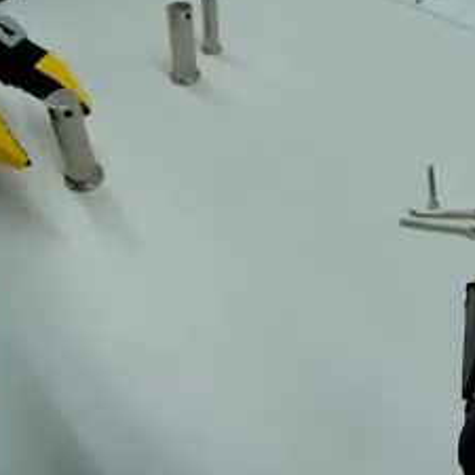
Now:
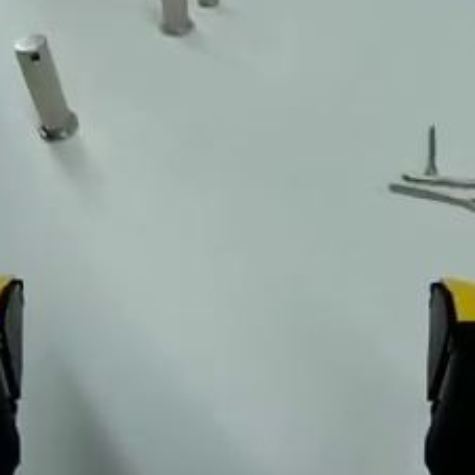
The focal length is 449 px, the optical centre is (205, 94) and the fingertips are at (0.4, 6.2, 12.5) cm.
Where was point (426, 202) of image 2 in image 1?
[431, 234]
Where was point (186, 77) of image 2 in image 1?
[199, 125]
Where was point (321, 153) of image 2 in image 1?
[334, 195]
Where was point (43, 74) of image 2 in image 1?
[73, 129]
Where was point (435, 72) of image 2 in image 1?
[428, 112]
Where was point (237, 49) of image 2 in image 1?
[243, 96]
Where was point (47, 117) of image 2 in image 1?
[75, 169]
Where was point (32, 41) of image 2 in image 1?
[65, 98]
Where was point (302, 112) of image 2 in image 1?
[312, 157]
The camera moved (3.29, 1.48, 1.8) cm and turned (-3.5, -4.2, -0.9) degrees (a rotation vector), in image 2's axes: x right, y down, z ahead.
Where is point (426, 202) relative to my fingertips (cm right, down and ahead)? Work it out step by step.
Same point in image 1: (431, 234)
Lens distortion: too large to triangulate
Depth by eye ≈ 20.1 cm
Right of the camera ≈ 11.1 cm
Down from the camera ≈ 5.4 cm
From the fingertips = (right, down, depth) - fingertips = (11.1, 5.4, 20.1) - (0.4, 6.2, 12.5) = (10.7, -0.8, 7.6) cm
Would the fingertips close on that exact spot? no
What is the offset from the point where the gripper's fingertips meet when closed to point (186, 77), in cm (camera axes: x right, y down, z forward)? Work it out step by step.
Same point in image 1: (199, 125)
Lens distortion: small
Without the rotation = (199, 125) rotated by (3.5, 4.2, 0.9) degrees = (232, 98)
Disparity in x = 232 - 186 = 46 px
Pixels from centre = 232 - 205 = 27 px
Depth = (focal length · move right - pixels from centre · move ahead) / disparity = (449 · 3.29 - 27 · 1.8) / 46 = (1477.21 - 48.6) / 46 = 1428.61 / 46 = 31.1 cm
Right of the camera = (x - centre x) · depth / focal length = (186 - 205) · 31.1 / 449 = -1.3 cm
Down from the camera = (y - centre y) · depth / focal length = (77 - 94) · 31.1 / 449 = -1.2 cm
From the fingertips = (right, down, depth) - fingertips = (-1.3, -1.2, 31.1) - (0.4, 6.2, 12.5) = (-1.7, -7.4, 18.6) cm
Would the fingertips close on that exact spot? no
